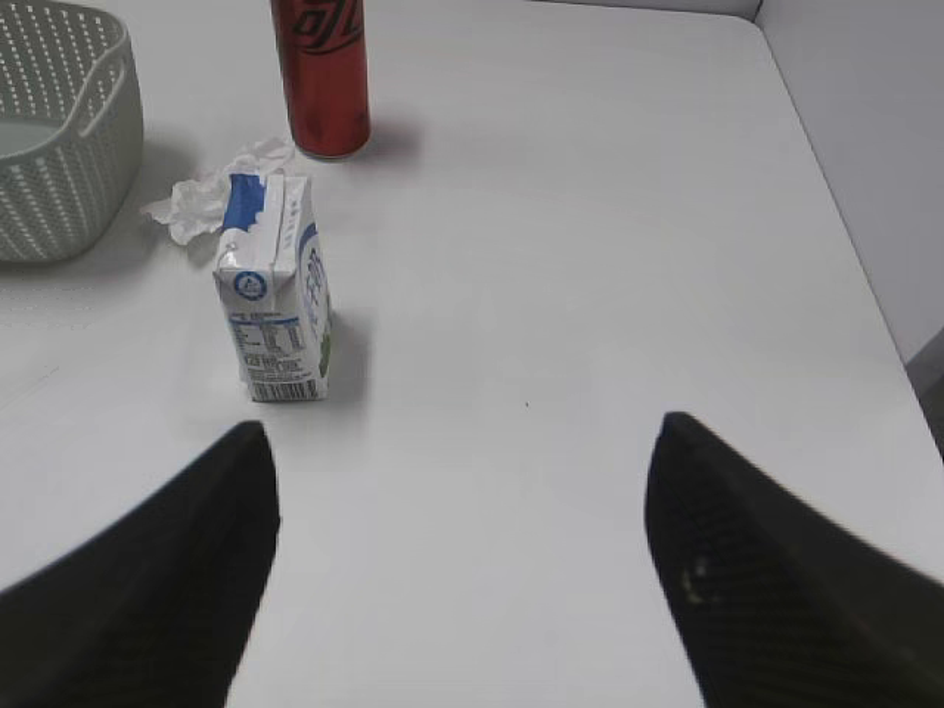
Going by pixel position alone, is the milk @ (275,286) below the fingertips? No.
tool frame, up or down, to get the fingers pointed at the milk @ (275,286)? In the gripper's own frame, the vertical direction toward the milk @ (275,286) is down.
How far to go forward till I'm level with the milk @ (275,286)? Ignoring sideways offset, the milk @ (275,286) is ahead of the fingertips along the approach axis by 189mm.
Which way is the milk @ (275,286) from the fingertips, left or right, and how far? Compared with the fingertips, the milk @ (275,286) sits off to the side by 78mm left.
